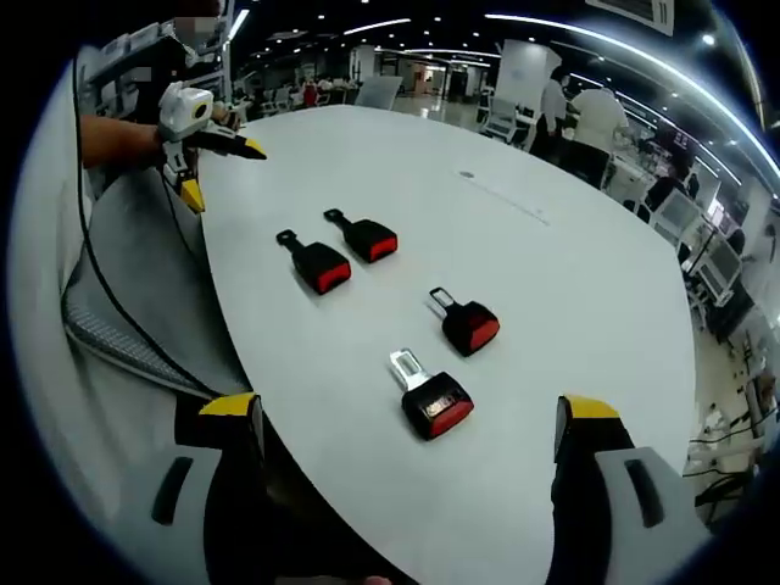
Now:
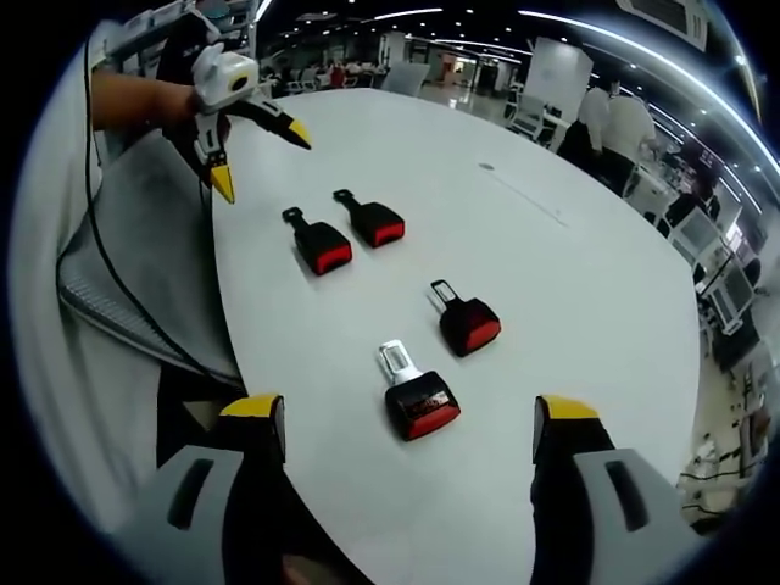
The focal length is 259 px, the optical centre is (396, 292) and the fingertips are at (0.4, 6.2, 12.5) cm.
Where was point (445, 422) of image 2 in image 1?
[461, 417]
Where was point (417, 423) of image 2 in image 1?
[436, 422]
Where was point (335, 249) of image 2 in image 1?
[334, 267]
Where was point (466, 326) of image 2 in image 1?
[467, 327]
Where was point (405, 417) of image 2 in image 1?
[425, 418]
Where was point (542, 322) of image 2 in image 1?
[538, 314]
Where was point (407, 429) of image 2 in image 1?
[427, 429]
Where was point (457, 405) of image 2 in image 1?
[470, 400]
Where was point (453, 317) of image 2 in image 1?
[454, 321]
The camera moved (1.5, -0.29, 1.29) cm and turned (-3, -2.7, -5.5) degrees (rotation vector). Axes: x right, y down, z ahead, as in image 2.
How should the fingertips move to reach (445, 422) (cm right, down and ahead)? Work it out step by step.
Match in image 1: (461, 417)
Lens distortion: significant, but it mostly cancels in the depth
Without the rotation = (461, 417) rotated by (3, 2.7, 5.5) degrees = (461, 408)
Parallax in x = 461 − 445 = 16 px
Pixels from centre = 461 − 396 = 65 px
Depth = (focal length × move right − pixels from centre × move ahead) ÷ parallax = (259 × 1.5 − 65 × 1.29) ÷ 16 = (388.5 − 83.85) ÷ 16 = 304.65 ÷ 16 = 19.0 cm
Right of the camera ≈ 4.0 cm
Down from the camera ≈ 10.6 cm
From the fingertips = (right, down, depth) − fingertips = (4.0, 10.6, 19.0) − (0.4, 6.2, 12.5) = (3.6, 4.4, 6.5) cm
Would the fingertips close on that exact spot? no
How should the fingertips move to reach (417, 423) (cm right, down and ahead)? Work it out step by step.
Match in image 1: (436, 422)
Lens distortion: small
Without the rotation = (436, 422) rotated by (3, 2.7, 5.5) degrees = (436, 410)
Parallax in x = 436 − 417 = 19 px
Pixels from centre = 436 − 396 = 40 px
Depth = (focal length × move right − pixels from centre × move ahead) ÷ parallax = (259 × 1.5 − 40 × 1.29) ÷ 19 = (388.5 − 51.6) ÷ 19 = 336.9 ÷ 19 = 17.7 cm
Right of the camera ≈ 1.6 cm
Down from the camera ≈ 9.8 cm
From the fingertips = (right, down, depth) − fingertips = (1.6, 9.8, 17.7) − (0.4, 6.2, 12.5) = (1.2, 3.6, 5.2) cm
Would the fingertips close on that exact spot? no
